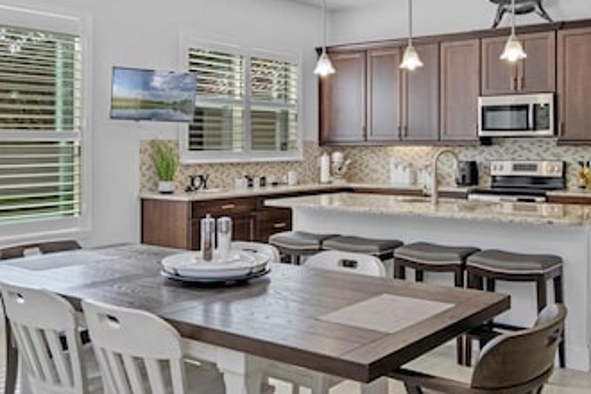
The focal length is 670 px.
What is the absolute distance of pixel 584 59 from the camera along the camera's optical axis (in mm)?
6022

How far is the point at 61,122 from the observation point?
5.37 meters

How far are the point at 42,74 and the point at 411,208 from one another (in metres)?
3.04

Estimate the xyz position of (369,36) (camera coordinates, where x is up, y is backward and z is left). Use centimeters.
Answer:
(193, -785, -89)

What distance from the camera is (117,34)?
571cm

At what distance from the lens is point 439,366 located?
4199 mm

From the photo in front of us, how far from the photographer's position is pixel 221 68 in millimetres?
6727

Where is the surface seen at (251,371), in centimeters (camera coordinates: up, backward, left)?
(-55, -217, 14)

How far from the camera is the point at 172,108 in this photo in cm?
605

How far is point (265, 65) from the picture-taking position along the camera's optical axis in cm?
728

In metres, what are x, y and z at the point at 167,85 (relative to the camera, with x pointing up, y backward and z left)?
(1.02, -5.99, 1.16)

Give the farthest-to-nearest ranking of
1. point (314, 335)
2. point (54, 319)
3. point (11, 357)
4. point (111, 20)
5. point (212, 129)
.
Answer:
point (212, 129), point (111, 20), point (11, 357), point (54, 319), point (314, 335)

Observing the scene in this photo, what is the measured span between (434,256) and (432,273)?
30cm

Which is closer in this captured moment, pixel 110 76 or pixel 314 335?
pixel 314 335

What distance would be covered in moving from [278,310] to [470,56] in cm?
510

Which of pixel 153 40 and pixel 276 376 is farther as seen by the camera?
pixel 153 40

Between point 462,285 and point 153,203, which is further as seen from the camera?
point 153,203

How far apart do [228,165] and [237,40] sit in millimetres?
1313

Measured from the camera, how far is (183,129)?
6.33 meters

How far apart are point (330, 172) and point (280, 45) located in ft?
5.42

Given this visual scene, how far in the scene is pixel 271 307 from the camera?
2405mm

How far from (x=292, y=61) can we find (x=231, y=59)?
989 millimetres

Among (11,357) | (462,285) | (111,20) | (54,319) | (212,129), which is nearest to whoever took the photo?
(54,319)
